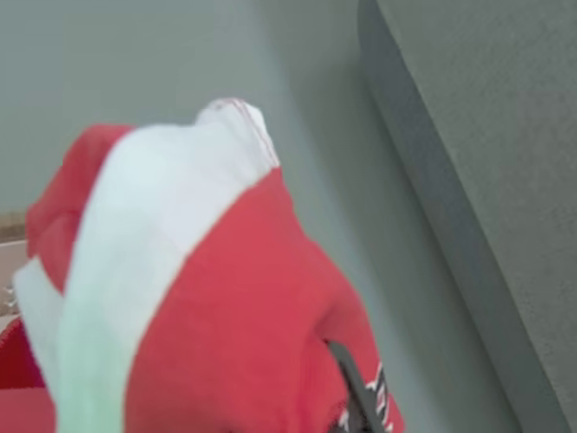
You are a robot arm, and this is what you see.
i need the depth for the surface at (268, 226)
About 9.3 centimetres.
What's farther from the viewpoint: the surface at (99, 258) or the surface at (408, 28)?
The surface at (408, 28).
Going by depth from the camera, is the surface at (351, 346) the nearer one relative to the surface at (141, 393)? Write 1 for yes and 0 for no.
0
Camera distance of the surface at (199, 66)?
About 53.2 centimetres.
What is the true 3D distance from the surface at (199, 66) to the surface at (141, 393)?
About 48.3 centimetres.
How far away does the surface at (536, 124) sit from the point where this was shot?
About 38.1 centimetres.
